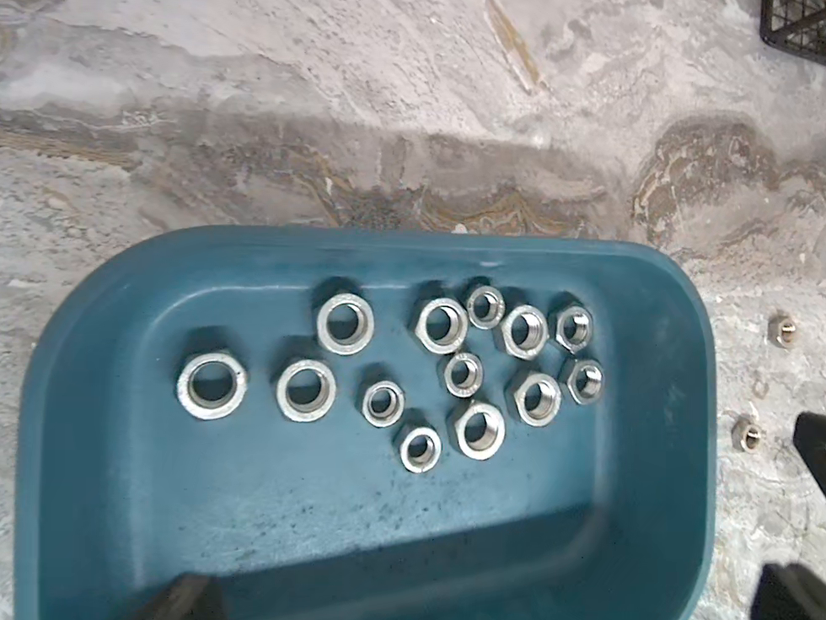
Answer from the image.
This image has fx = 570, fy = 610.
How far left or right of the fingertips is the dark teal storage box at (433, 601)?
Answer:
From here, 2.4 centimeters to the left.
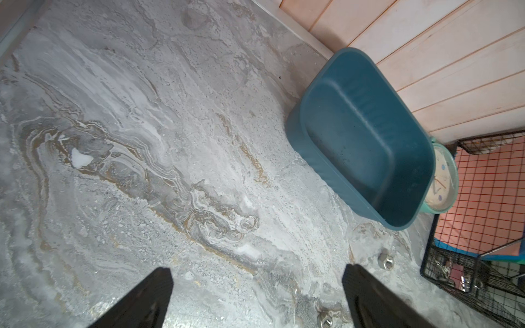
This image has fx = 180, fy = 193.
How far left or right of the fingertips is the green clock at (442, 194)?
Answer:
From here, 35.5 centimeters to the right.
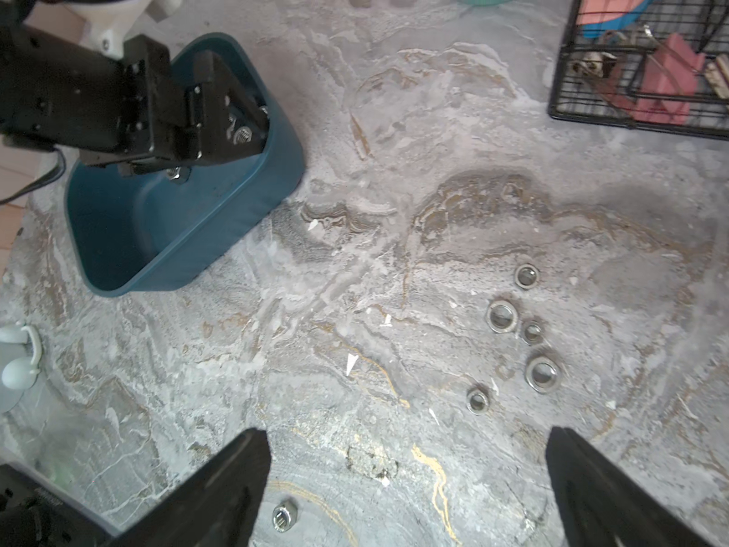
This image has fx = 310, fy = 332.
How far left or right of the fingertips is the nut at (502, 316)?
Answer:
From here, 7.3 centimeters to the right.
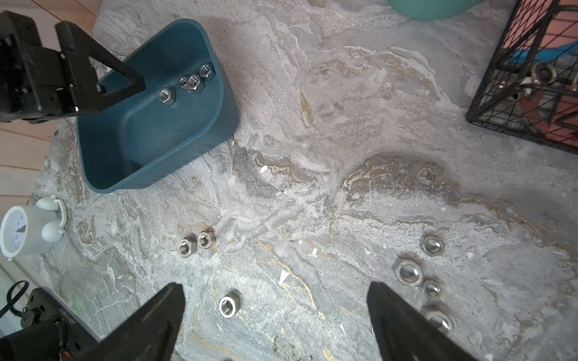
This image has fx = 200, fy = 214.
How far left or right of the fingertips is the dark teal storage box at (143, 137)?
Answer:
From here, 23.5 centimeters to the left.
